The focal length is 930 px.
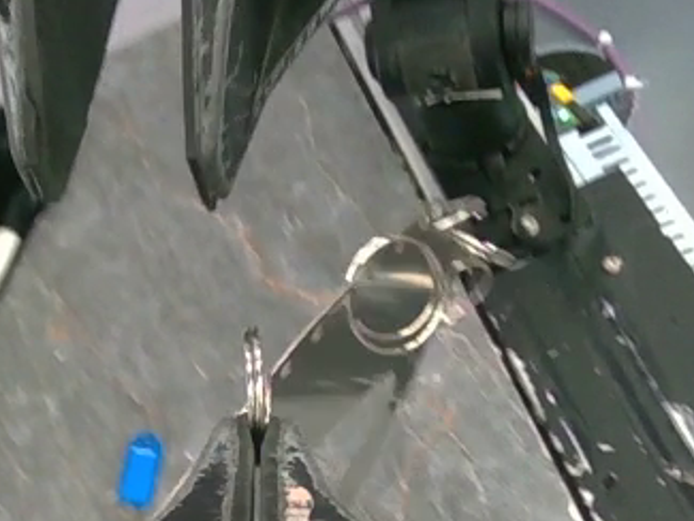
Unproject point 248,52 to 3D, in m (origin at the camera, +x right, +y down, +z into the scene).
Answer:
(-0.019, -0.038, 0.173)

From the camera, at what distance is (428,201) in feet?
2.00

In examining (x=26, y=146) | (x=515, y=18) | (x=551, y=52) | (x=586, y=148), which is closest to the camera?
(x=26, y=146)

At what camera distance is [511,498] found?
0.49 m

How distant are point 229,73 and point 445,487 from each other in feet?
1.25

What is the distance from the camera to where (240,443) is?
5.27 inches

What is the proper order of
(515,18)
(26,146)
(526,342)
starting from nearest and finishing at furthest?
1. (26,146)
2. (515,18)
3. (526,342)

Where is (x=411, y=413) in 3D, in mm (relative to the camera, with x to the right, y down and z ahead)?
(36, 88, 530)

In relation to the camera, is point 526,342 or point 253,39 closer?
point 253,39

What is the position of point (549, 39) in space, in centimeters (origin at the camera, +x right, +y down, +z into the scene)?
(13.7, -15.0, 65.6)

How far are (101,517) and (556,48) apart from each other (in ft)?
1.41

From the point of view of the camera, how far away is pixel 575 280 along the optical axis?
548 millimetres

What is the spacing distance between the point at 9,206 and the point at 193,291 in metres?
0.18

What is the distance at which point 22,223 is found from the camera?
69.1cm

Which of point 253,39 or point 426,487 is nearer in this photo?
point 253,39

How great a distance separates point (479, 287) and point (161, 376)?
0.687 feet

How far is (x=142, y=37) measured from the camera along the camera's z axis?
78.7 cm

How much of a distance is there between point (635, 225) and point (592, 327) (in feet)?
0.23

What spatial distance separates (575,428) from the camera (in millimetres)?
500

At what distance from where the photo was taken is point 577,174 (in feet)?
1.93

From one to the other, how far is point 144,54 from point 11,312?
253 millimetres

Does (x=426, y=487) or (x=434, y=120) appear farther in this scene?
(x=434, y=120)

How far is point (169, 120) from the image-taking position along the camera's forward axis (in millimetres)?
720
